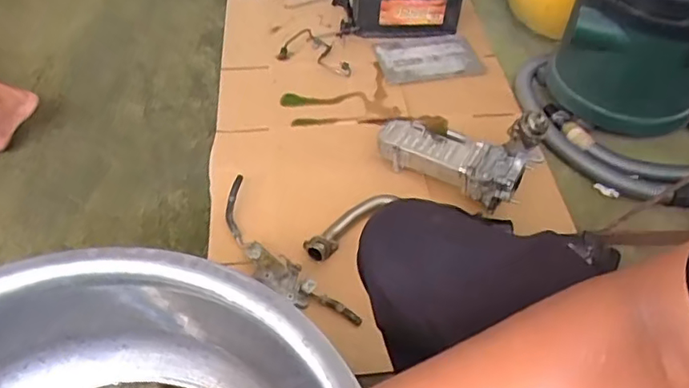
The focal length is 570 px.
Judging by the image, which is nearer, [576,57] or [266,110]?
[576,57]

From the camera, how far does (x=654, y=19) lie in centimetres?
115.3

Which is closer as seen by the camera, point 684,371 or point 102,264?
point 684,371

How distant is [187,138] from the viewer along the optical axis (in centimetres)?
139.7

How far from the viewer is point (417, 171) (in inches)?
51.30

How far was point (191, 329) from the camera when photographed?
57.4 cm

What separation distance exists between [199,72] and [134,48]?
207mm

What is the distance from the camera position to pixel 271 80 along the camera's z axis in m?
1.534

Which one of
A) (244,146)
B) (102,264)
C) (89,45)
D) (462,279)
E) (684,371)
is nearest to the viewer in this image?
(684,371)

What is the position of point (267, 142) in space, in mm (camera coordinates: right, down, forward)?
(-188, -127, 1399)

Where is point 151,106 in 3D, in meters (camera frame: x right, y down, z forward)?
(-0.492, -0.224, 1.453)

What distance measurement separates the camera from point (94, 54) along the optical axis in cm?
154.9

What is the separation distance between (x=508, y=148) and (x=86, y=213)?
90.0cm

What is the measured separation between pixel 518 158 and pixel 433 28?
658mm

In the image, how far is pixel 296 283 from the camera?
3.625 feet

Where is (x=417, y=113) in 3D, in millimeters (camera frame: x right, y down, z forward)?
(192, -211, 1487)

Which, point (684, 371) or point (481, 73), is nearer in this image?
point (684, 371)

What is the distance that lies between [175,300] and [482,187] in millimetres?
786

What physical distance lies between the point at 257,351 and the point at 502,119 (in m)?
1.130

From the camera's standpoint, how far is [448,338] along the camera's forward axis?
0.502 meters

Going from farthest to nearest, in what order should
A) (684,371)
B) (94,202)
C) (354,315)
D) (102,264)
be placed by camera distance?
(94,202)
(354,315)
(102,264)
(684,371)

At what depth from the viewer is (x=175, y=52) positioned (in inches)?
62.12

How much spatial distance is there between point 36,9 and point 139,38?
0.376 m
